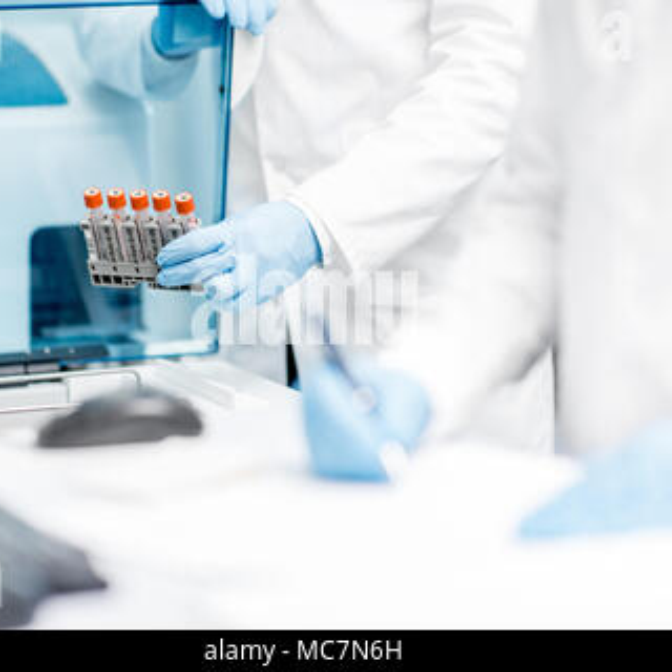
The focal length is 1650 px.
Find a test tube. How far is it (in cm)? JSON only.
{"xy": [145, 223], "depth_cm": 142.2}
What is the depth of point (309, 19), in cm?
169.7
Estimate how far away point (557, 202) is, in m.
1.425
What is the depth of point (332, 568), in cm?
105.9
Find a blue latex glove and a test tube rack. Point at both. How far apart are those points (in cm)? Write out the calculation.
Blue latex glove: at (244, 257), depth ≈ 151.4 cm
Test tube rack: at (133, 236), depth ≈ 142.3 cm
Offset in the image plane ≈ 9.4 cm
Depth offset = 151.4 - 142.3 = 9.1 cm
Straight-line distance = sqrt(offset in the image plane^2 + depth offset^2) = sqrt(9.4^2 + 9.1^2) = 13.1 cm
